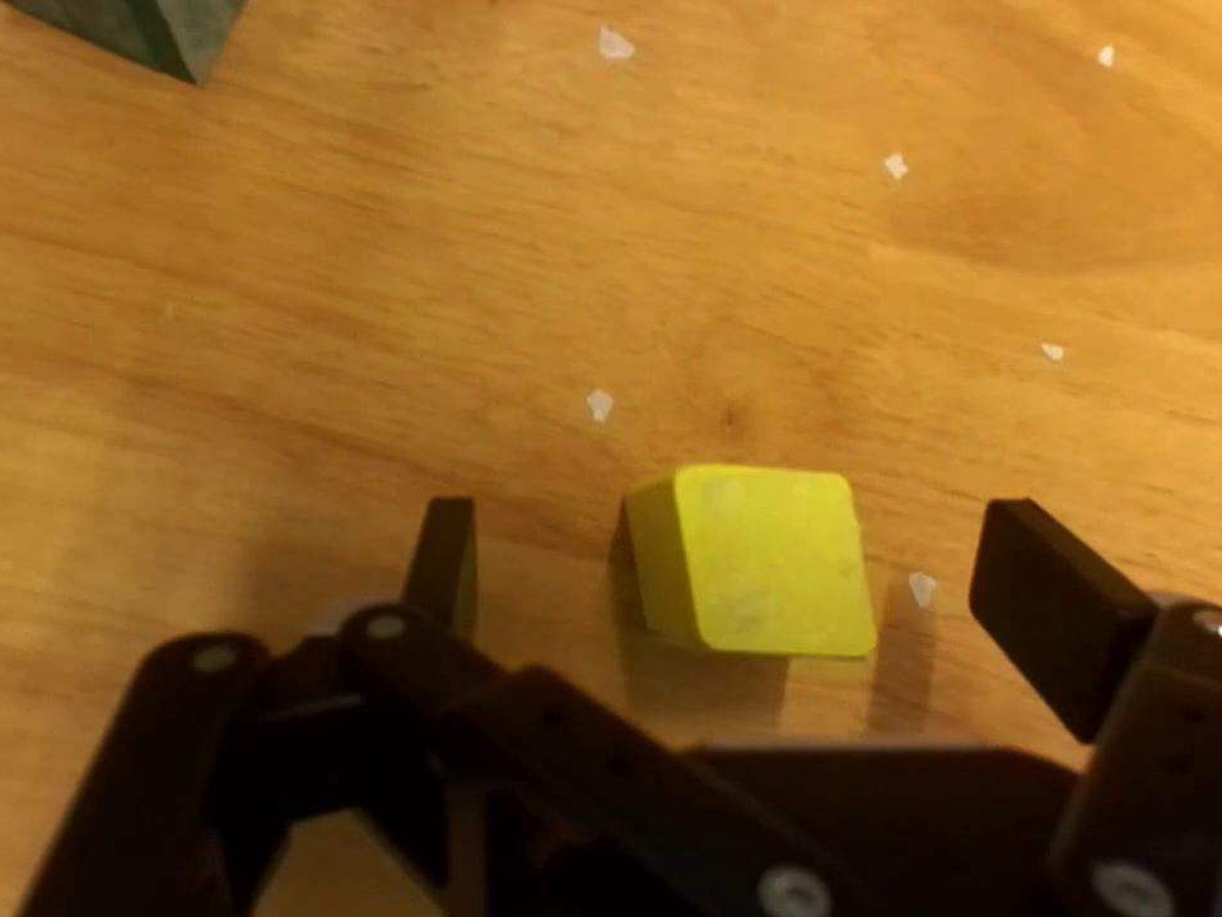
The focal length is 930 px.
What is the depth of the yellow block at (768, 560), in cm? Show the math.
True size ~ 4.2 cm
Endpoints: (634, 556), (863, 563)
Size in the image = sqrt((863 - 634)**2 + (563 - 556)**2) = 229 px
Distance from the camera = focal length * true size / size in the image = 930 * 4.2 / 229 = 17.1 cm
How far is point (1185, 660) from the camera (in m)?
0.107
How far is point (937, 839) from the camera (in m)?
0.083
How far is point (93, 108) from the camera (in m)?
0.182
